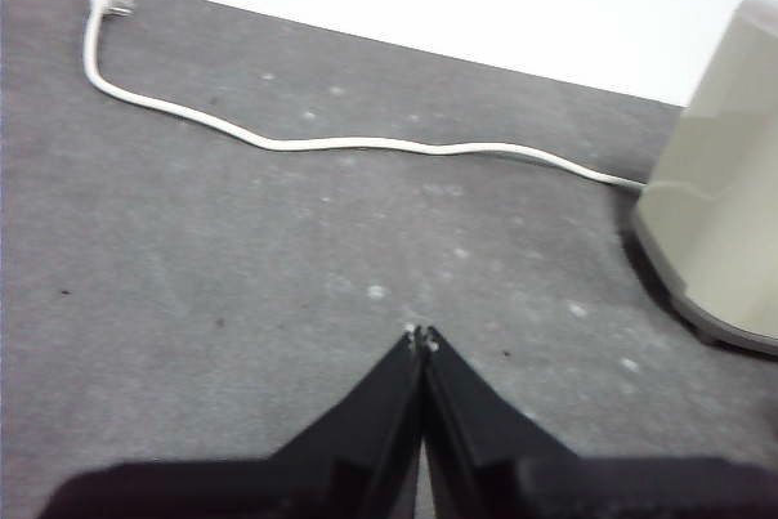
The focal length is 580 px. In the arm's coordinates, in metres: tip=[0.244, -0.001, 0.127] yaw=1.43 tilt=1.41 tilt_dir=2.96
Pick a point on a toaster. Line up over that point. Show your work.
Toaster: at (754, 189)
Spot straight below the gripper: below the picture
Offset right in the picture ≈ 0.182 m
Offset up in the picture ≈ 0.188 m
Picture right, in the arm's axes = (cos(yaw), sin(yaw)) = (cos(1.43), sin(1.43)) = (0.140, 0.990)
Picture up, in the arm's axes = (-sin(yaw), cos(yaw)) = (-0.990, 0.140)
Move = offset right * picture right + offset up * picture up = 0.182 * (0.140, 0.990) + 0.188 * (-0.990, 0.140) = (-0.161, 0.207) m
Target = tip + move = (0.244, -0.001) + (-0.161, 0.207) = (0.083, 0.206) m
Length of the move = sqrt((-0.161)^2 + 0.207^2) = 0.262 m
Already lined up (within 0.02 m)? 0.262 >= 0.02, so no
